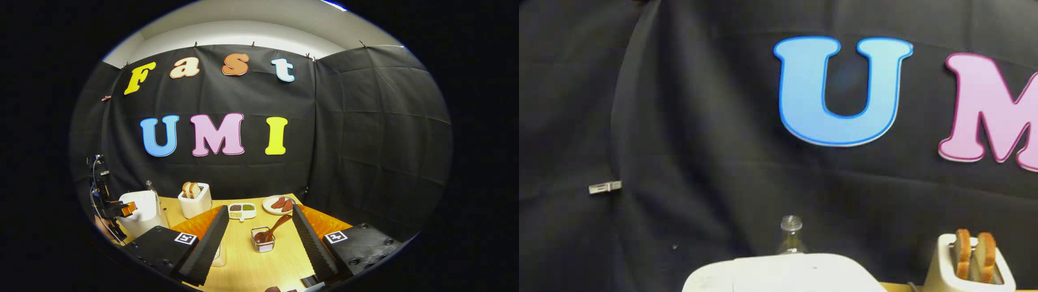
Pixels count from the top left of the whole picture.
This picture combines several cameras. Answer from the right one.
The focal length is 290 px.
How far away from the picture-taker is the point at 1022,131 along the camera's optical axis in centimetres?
48.2

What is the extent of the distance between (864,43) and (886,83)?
12.6 centimetres

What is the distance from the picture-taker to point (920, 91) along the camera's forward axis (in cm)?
57.6

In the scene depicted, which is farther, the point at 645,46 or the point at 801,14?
the point at 645,46

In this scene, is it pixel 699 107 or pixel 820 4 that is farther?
pixel 699 107

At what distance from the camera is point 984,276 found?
0.287m

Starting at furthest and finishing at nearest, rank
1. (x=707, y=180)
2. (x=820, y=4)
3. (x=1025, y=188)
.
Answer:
(x=707, y=180)
(x=820, y=4)
(x=1025, y=188)

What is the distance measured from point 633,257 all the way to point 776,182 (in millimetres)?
552

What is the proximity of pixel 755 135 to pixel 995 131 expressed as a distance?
1.868 feet

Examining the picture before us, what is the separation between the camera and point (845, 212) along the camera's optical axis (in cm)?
63.7

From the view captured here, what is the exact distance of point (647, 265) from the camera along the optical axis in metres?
0.787

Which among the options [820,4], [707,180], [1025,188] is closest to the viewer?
[1025,188]

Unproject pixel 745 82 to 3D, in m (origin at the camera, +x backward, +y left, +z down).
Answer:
(-0.721, 0.091, -0.187)

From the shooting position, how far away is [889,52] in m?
0.601

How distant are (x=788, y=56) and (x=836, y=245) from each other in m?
0.544

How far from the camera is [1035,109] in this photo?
1.531ft

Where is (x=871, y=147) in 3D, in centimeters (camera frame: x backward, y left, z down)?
(-61.5, -20.5, 0.0)

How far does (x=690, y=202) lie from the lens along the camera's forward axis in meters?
0.785

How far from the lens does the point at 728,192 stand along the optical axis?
738mm

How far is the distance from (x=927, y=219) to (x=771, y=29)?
669 mm

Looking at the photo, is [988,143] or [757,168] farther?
[757,168]

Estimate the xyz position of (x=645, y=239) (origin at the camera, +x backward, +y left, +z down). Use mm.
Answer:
(-803, 443, 297)

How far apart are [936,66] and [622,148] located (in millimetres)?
885
